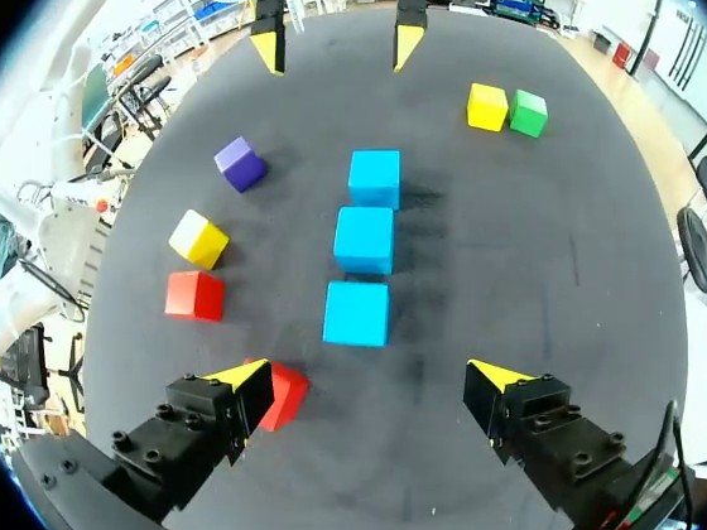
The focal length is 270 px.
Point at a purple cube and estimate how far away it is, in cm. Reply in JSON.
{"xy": [239, 163], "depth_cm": 17.3}
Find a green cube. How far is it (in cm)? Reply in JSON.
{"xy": [528, 109], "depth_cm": 17.0}
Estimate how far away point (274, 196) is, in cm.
19.1
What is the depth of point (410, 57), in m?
0.248
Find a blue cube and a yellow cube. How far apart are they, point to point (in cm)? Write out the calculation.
Blue cube: pixel (357, 306), depth ~ 12.8 cm
Yellow cube: pixel (486, 100), depth ~ 17.2 cm
Gap in the image plane ~ 18.5 cm
Depth gap = 17.2 - 12.8 = 4.4 cm
Straight-line distance = sqrt(gap in the image plane**2 + depth gap**2) = sqrt(18.5**2 + 4.4**2) = 19.0 cm
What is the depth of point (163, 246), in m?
0.190
